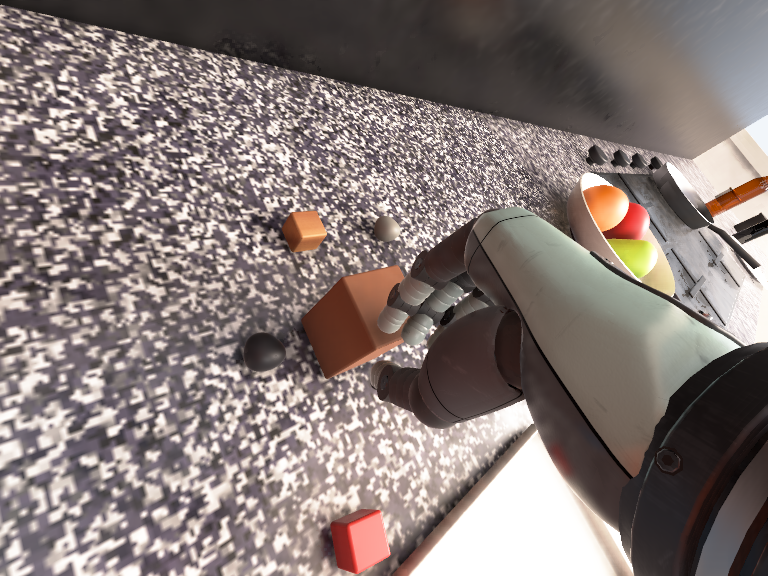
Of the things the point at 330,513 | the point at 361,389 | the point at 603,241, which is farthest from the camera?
the point at 603,241

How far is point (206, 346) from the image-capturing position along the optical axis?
0.23 m

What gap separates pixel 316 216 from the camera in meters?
0.29

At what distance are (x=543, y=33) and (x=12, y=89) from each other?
2.089 ft

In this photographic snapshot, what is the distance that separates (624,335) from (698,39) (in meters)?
1.13

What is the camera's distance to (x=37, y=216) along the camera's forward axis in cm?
21.0

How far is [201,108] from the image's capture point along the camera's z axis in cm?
31.2

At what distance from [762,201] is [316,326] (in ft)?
10.94

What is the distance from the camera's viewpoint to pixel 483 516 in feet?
0.92

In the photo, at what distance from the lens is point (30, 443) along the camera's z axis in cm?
16.8

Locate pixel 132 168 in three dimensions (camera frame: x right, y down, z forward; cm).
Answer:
(-18.2, -8.6, 25.4)

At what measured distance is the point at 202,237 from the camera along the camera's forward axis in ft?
0.85

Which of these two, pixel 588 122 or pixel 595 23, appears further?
pixel 588 122

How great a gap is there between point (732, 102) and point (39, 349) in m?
2.15

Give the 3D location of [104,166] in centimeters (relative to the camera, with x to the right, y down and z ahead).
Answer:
(-19.4, -8.4, 24.4)

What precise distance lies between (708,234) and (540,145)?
3.460ft

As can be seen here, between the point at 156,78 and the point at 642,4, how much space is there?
0.75 metres

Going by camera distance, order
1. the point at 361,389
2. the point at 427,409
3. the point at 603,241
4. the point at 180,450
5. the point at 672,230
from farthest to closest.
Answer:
the point at 672,230 → the point at 603,241 → the point at 361,389 → the point at 180,450 → the point at 427,409

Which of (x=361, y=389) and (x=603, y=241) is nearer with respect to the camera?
(x=361, y=389)

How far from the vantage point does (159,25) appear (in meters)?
0.31

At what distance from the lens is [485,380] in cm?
9.7

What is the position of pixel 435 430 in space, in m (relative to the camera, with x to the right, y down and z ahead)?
(0.043, 0.119, 0.295)
